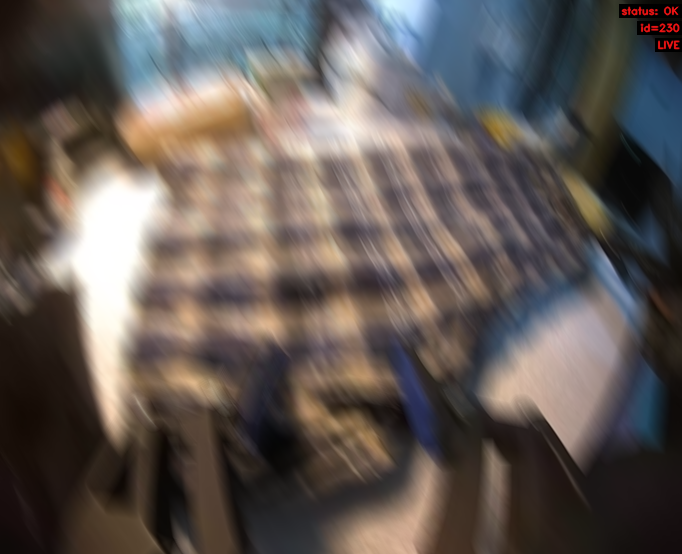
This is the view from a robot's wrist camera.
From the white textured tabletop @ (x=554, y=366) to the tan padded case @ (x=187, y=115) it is 17.3 inches.
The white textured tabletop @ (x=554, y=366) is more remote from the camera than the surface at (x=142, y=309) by 1.5 inches.
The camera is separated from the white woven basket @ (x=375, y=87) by 12.2 inches.
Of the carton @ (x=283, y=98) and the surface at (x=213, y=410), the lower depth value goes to the surface at (x=213, y=410).
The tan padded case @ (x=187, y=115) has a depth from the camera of 8.1 inches.
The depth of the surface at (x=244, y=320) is 5.4 inches.
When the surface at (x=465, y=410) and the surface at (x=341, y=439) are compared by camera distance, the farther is the surface at (x=341, y=439).
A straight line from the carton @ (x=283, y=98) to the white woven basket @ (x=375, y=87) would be 5.8 inches long.
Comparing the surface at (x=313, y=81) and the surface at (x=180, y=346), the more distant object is the surface at (x=313, y=81).
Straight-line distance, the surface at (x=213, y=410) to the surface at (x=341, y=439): 2.4 inches.
